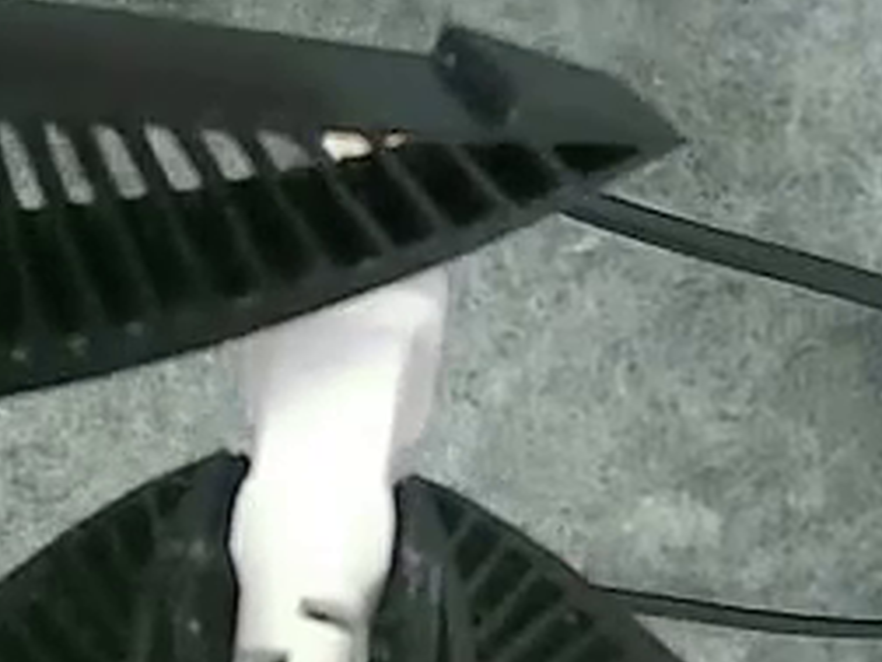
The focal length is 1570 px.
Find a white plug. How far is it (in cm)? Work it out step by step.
Pixel: (295, 642)
Opposite edges: (233, 537), (391, 567)
Apparent span = sqrt((391 - 233)^2 + (567 - 537)^2) = 161 px
Real span ≈ 1.1 cm
Depth = focal length * real span / apparent span = 1570 * 1.1 / 161 = 10.7 cm
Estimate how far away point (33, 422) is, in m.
0.256
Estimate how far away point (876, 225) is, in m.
0.266
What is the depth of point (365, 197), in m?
0.116
